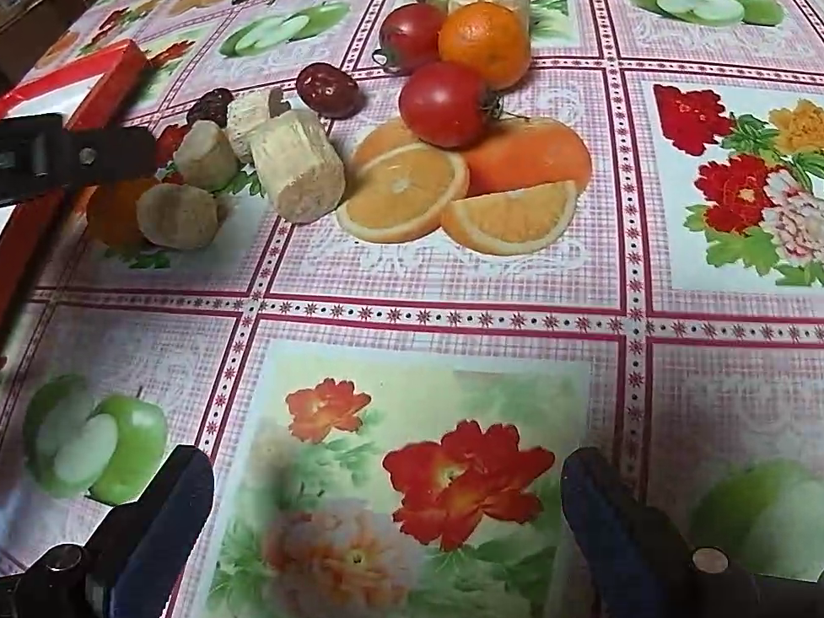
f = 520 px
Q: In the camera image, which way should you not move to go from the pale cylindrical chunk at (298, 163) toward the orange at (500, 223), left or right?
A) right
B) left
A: B) left
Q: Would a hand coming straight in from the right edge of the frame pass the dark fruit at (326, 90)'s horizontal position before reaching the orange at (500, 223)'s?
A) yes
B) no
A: B) no
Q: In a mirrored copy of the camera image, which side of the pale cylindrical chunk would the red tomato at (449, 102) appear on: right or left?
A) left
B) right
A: A) left
